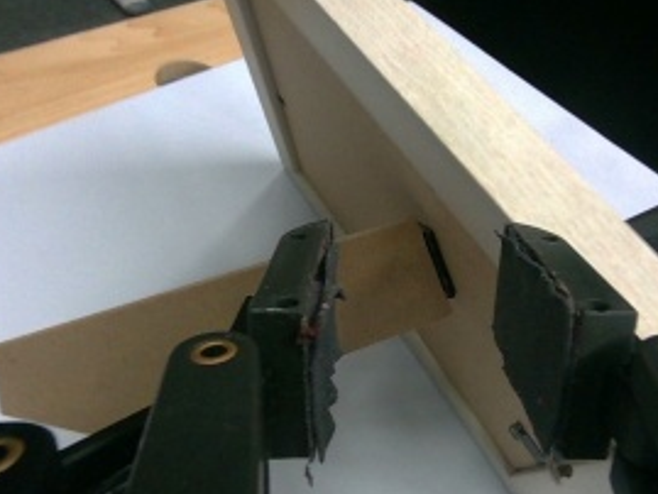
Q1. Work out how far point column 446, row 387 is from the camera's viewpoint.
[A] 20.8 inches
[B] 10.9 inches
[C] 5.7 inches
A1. [B]

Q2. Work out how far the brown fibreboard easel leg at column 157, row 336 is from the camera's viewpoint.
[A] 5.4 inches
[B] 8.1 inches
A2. [B]

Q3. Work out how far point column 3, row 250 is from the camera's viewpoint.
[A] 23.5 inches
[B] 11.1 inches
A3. [B]

